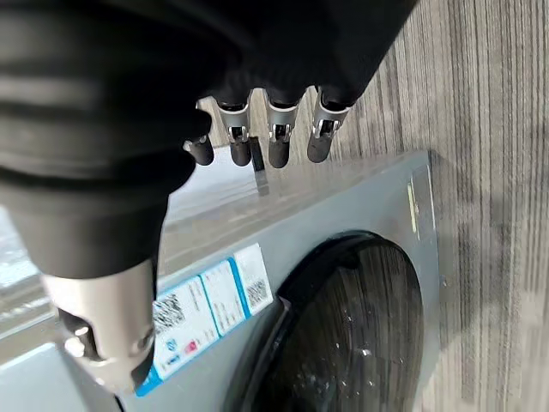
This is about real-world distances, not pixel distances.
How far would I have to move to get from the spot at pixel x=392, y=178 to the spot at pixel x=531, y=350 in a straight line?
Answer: 51.0cm
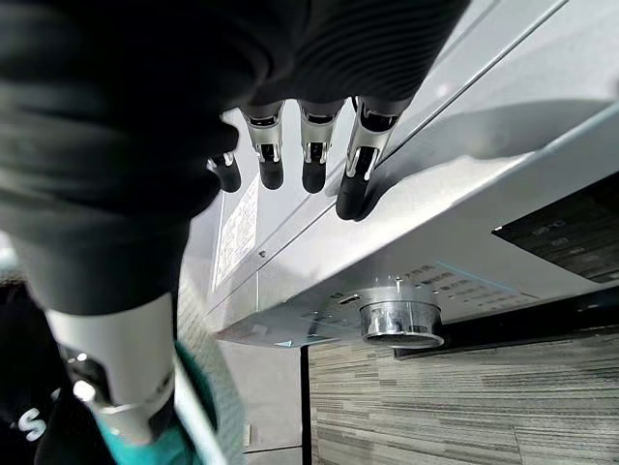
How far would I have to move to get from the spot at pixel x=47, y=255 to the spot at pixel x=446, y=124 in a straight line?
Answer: 13.3cm
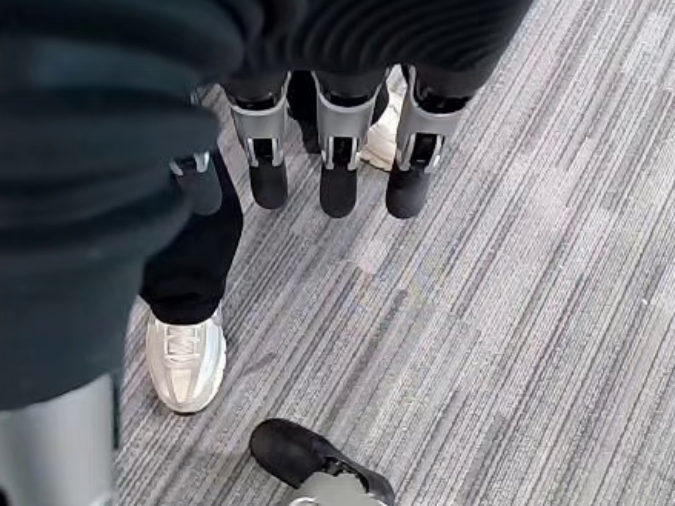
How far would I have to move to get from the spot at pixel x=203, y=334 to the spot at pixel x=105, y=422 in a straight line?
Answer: 53.6cm
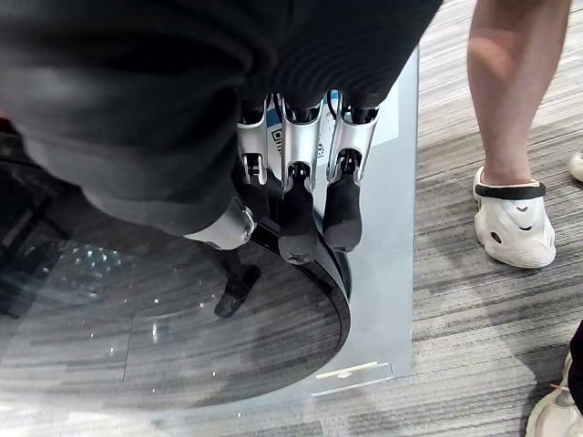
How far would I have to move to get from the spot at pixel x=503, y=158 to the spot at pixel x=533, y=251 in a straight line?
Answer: 19.3cm
